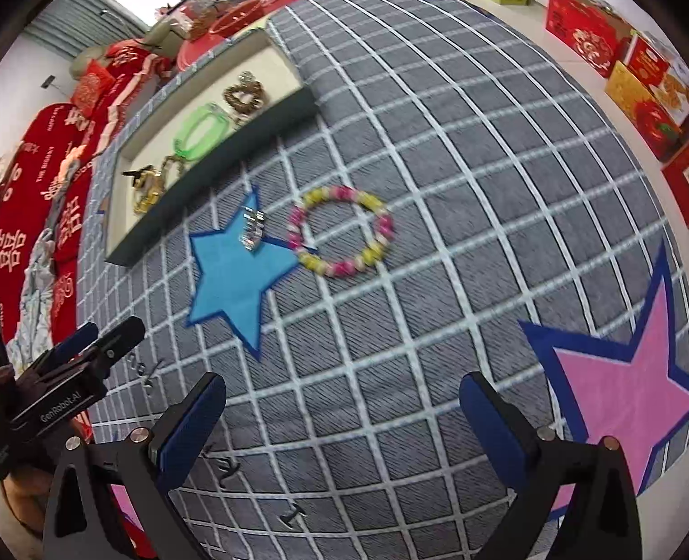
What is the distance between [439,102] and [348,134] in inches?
3.08

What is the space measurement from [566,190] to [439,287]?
119 millimetres

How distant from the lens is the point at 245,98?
24.4cm

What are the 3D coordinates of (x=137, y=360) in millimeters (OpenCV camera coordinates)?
(-228, 85, 234)

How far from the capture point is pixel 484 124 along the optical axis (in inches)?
6.41

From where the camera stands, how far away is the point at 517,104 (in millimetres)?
156

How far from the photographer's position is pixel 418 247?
0.539ft

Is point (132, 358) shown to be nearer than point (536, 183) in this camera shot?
No

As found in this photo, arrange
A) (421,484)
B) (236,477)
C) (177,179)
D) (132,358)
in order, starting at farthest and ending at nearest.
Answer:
(132,358)
(177,179)
(236,477)
(421,484)

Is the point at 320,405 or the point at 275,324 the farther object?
the point at 275,324

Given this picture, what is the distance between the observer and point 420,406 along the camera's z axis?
0.146 metres

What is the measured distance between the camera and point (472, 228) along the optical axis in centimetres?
15.5

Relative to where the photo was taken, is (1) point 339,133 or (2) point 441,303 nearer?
(2) point 441,303

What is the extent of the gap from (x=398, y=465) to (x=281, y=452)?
83 millimetres

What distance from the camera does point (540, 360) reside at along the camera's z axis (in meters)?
0.128

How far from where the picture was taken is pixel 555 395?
121 mm

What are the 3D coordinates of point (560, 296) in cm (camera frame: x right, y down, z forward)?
(13.1, 0.7, 13.1)

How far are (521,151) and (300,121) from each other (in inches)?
6.98

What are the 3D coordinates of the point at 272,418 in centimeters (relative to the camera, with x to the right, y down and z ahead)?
(-5.1, 9.7, 17.3)

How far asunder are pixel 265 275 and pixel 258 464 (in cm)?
14.5

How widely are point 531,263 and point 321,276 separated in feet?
0.439

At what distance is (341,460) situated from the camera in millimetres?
153

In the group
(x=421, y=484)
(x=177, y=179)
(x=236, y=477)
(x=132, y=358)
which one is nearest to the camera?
(x=421, y=484)
